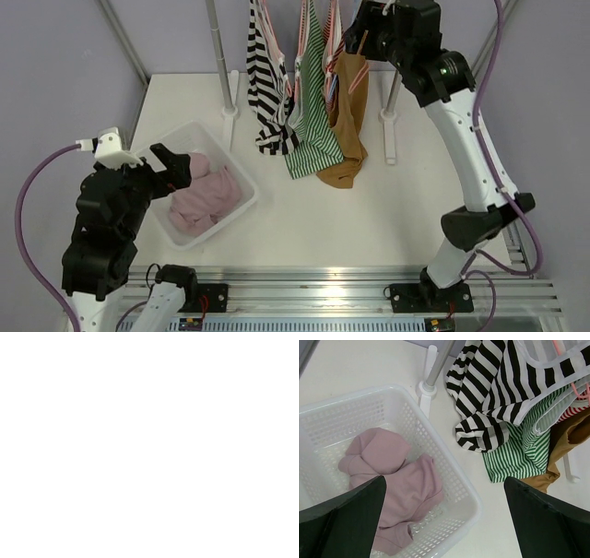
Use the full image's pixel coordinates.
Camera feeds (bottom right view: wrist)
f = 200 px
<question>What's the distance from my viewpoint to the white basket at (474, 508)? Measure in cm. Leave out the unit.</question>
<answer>39.6</answer>
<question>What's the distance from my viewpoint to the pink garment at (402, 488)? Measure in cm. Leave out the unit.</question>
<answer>40.7</answer>
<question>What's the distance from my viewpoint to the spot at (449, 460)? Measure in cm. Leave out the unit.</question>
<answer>41.9</answer>
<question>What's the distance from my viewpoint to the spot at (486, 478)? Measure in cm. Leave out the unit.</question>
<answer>54.9</answer>
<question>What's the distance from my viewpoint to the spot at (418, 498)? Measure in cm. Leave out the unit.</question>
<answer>42.0</answer>
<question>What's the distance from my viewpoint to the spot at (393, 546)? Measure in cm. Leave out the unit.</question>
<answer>38.4</answer>
